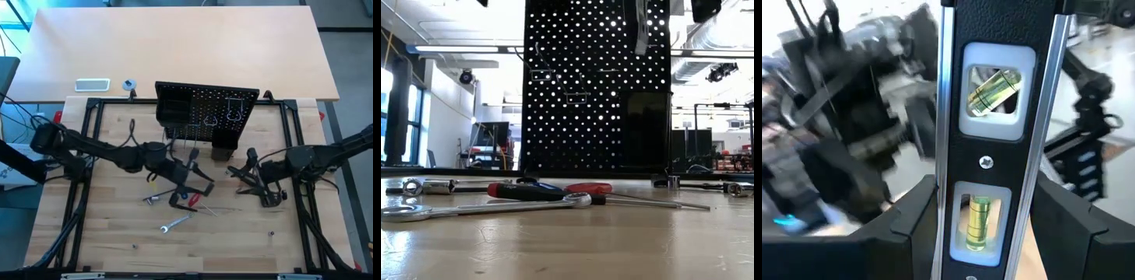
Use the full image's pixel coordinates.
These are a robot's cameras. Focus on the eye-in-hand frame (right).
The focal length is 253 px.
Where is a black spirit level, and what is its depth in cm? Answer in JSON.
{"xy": [998, 86], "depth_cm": 8.7}
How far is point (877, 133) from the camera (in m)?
0.241
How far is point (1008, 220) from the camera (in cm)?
9.8
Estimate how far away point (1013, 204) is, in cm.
9.5
